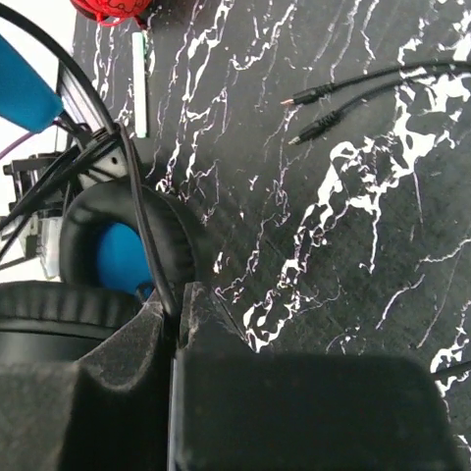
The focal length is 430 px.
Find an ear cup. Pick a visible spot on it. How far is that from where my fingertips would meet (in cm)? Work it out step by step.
Where the fingertips would meet: pixel (181, 290), depth ~ 14.9 cm
Ear cup: pixel (30, 306), depth ~ 19.5 cm
Ahead = object depth - fingertip depth = 19.5 - 14.9 = 4.6 cm
Right of the fingertips ~ -7.2 cm
Down from the fingertips ~ 1.3 cm
Total distance = sqrt(ahead**2 + right**2 + down**2) = sqrt(4.6**2 + (-7.2)**2 + 1.3**2) = 8.6 cm
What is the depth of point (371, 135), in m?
0.277
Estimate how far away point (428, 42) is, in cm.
23.9
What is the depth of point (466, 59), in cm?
22.4
